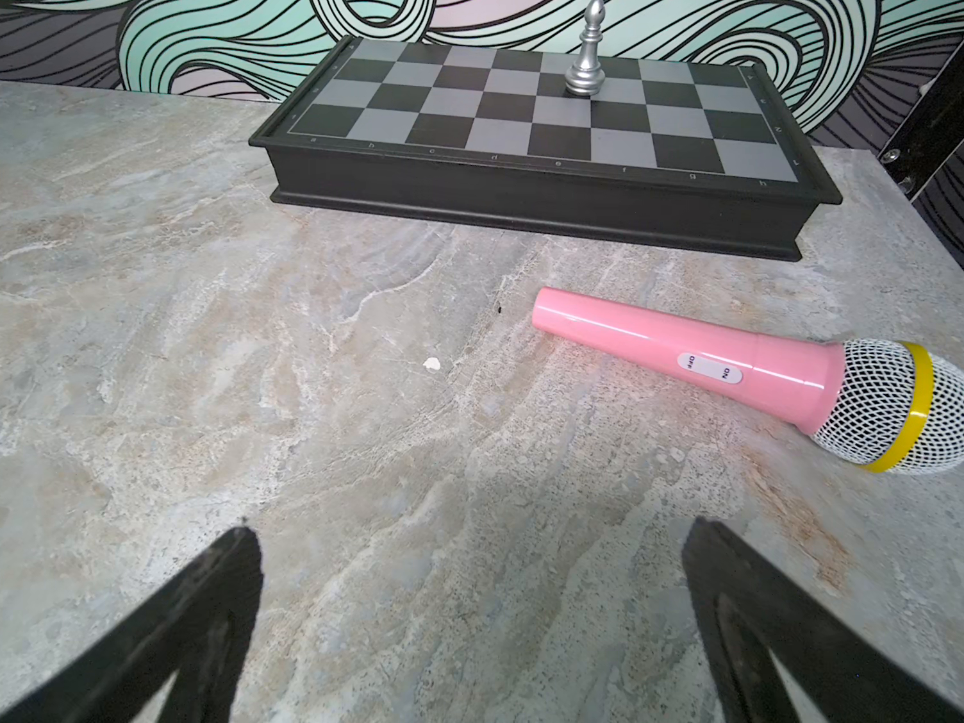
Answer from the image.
**What move in the plane perpendicular to the gripper's axis makes the tool tip face the checkerboard at pixel [400, 96] head-on? Reply in plain English.**
To line the gripper up with the checkerboard at pixel [400, 96], it should move 5.1 cm left and 9.2 cm up.

**Would the gripper still be short of the checkerboard at pixel [400, 96] after advancing 60 cm in the direction it points? (yes/no)**
No

